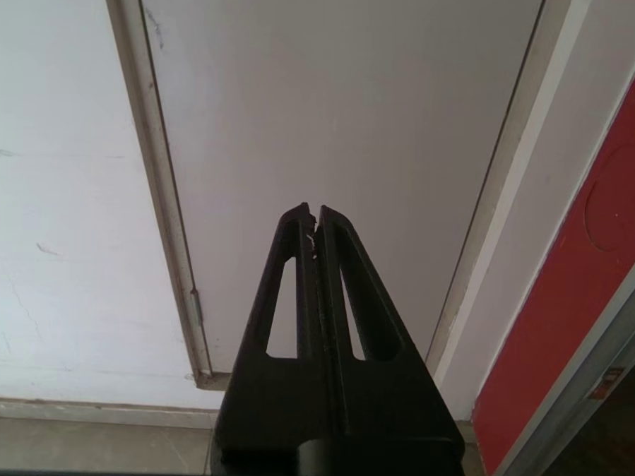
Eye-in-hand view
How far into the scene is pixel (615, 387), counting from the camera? About 70.8 cm.
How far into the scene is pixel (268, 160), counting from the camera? About 70.1 cm.
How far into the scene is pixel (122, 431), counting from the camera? About 111.3 cm.
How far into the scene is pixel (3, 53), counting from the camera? About 55.6 cm.
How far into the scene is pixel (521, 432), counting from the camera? About 84.5 cm.
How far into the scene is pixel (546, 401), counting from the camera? About 76.3 cm.
